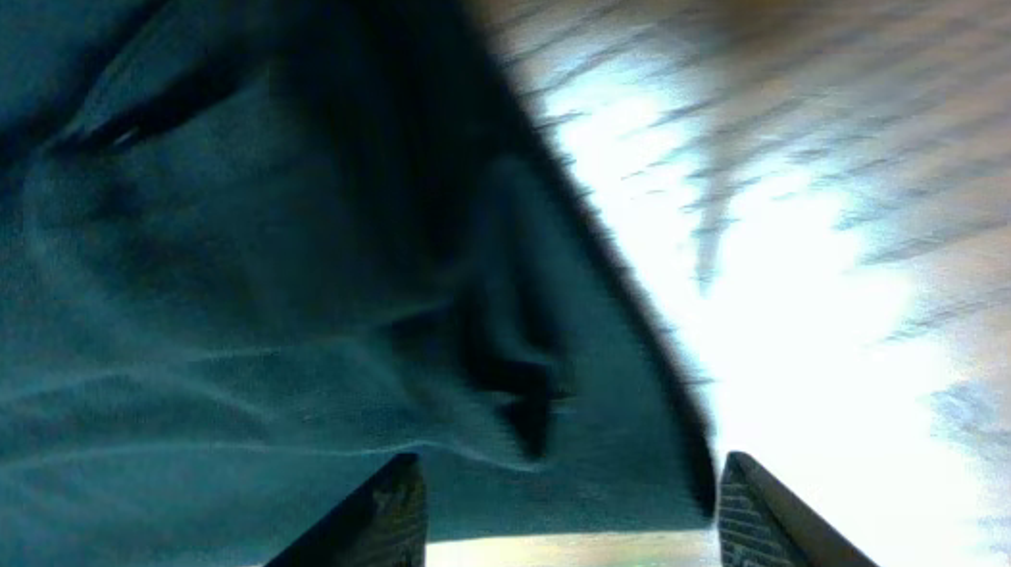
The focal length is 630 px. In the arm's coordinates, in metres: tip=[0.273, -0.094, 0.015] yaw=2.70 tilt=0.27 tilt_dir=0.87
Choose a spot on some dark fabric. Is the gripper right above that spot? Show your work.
Dark fabric: at (293, 287)
Where the gripper would land: (580, 373)
Error right in the picture ≈ -0.047 m
Error up in the picture ≈ 0.022 m
Picture right, in the arm's axes = (cos(yaw), sin(yaw)) = (cos(2.70), sin(2.70)) = (-0.904, 0.427)
Picture up, in the arm's axes = (-sin(yaw), cos(yaw)) = (-0.427, -0.904)
Move = error right × picture right + error up × picture up = -0.047 × (-0.904, 0.427) + 0.022 × (-0.427, -0.904) = (0.033, -0.040) m
Target = tip + move = (0.273, -0.094) + (0.033, -0.040) = (0.306, -0.134) m
Length of the move = √(0.033² + (-0.040)²) = 0.052 m
Lined up (within 0.02 m)? 0.052 ≥ 0.02, so no
